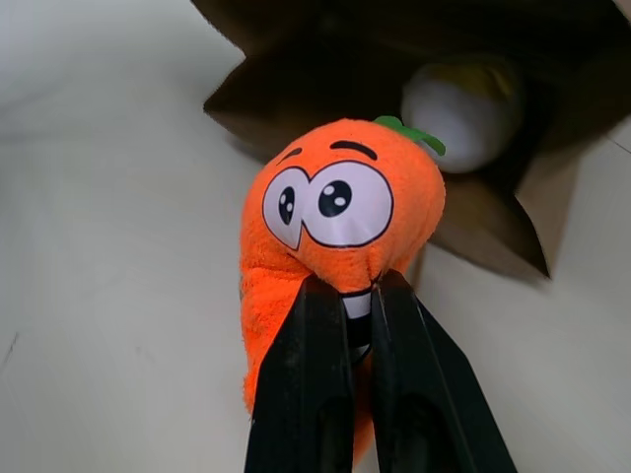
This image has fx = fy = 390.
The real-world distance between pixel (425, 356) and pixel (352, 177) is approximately 4.0 cm.
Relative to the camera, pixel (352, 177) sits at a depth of 8.6 cm.
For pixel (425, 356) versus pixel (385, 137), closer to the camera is pixel (425, 356).
